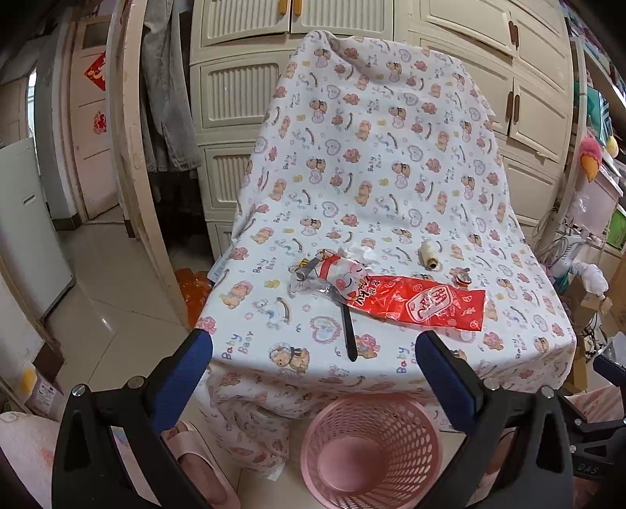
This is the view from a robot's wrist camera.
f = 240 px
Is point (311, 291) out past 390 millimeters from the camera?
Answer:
No.
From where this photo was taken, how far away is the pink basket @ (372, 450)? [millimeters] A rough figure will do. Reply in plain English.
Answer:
The camera sees the pink basket @ (372, 450) at a depth of 431 millimeters.
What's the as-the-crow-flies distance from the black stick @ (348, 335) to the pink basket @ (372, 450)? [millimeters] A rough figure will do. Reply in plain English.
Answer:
The vector from the black stick @ (348, 335) to the pink basket @ (372, 450) has a length of 443 millimeters.
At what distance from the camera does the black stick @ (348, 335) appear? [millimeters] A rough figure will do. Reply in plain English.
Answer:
From the lens, the black stick @ (348, 335) is about 230 millimeters away.
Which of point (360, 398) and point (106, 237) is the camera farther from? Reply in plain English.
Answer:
For point (360, 398) versus point (106, 237), the deeper object is point (106, 237).
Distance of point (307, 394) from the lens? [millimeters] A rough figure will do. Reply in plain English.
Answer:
The range from the camera to point (307, 394) is 395 millimeters.
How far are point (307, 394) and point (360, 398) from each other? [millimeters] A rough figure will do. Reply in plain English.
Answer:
A string stretched from point (307, 394) to point (360, 398) would measure 97 millimeters.
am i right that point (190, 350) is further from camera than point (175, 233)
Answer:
No.
